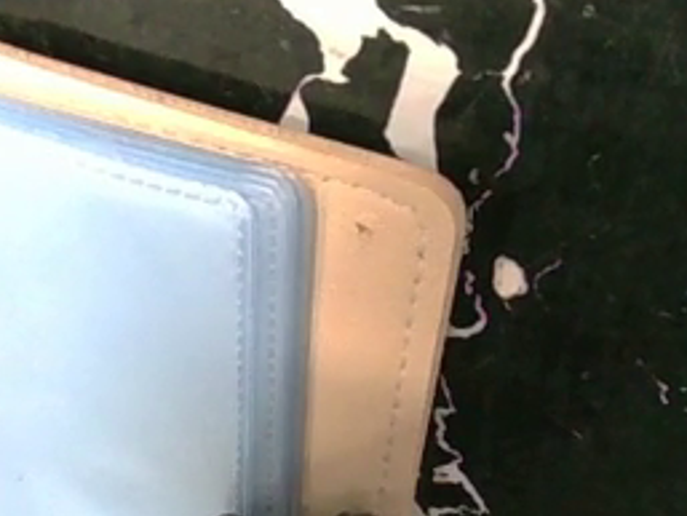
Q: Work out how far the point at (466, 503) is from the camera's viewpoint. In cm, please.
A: About 14.1 centimetres.
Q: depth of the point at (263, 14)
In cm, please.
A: About 12.2 centimetres.
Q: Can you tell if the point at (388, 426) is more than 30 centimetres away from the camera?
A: No.
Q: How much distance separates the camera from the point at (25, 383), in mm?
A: About 148 millimetres.
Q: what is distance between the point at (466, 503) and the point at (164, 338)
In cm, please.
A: About 4.2 centimetres.
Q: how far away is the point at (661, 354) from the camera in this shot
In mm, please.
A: About 120 millimetres.
